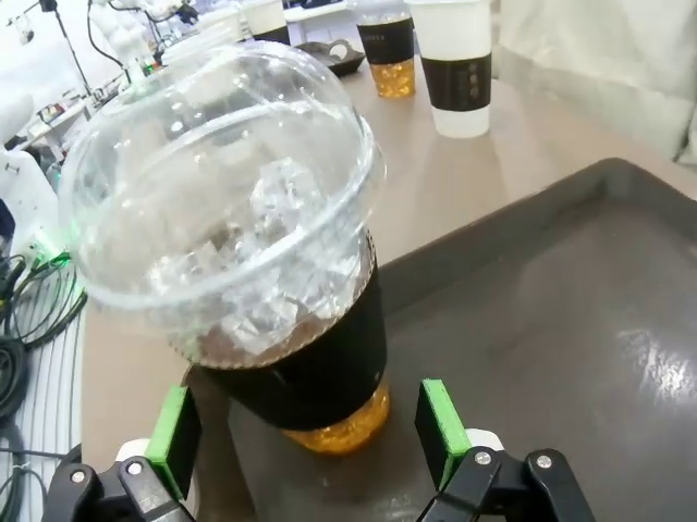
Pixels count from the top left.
> From where this photo was taken, how far away is pixel (x=261, y=375)?
1: 16.1 cm 2: 24.9 cm 3: 38.3 cm 4: 10.5 cm
4
> Looking at this photo, what's the depth of pixel (x=661, y=276)?
1: 6.7 cm 2: 12.0 cm 3: 21.4 cm
3
> More than 28 cm between the camera and pixel (x=546, y=111)?
1: No 2: Yes
2
> Is pixel (x=62, y=273) more remote from the camera than pixel (x=325, y=24)?
1: Yes 2: No
2
> What's the z-distance of pixel (x=14, y=235) from the camera?
1: 227.5 cm 2: 148.5 cm 3: 63.3 cm 4: 97.0 cm
3
> How far away from the viewer does pixel (x=296, y=255) sit?
1: 8.1 cm 2: 16.8 cm
1
> how far away is pixel (x=325, y=24) from pixel (x=62, y=273)
1: 168.1 cm 2: 311.9 cm 3: 578.6 cm
1
